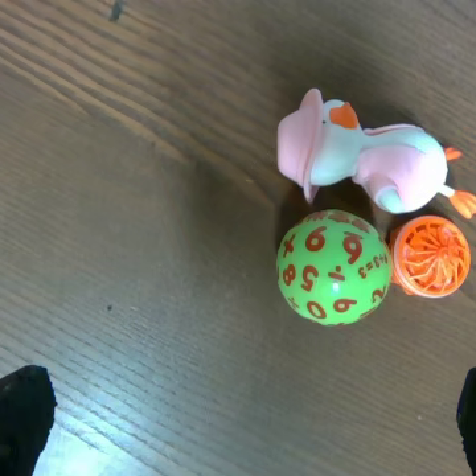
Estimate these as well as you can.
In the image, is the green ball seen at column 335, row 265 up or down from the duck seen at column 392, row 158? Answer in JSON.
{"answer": "down"}
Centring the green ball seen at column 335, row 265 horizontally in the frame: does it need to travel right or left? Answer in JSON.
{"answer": "left"}
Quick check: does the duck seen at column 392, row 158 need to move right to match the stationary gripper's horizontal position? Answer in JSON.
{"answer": false}
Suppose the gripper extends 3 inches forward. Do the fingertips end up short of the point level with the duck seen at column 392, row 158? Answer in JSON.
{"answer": true}
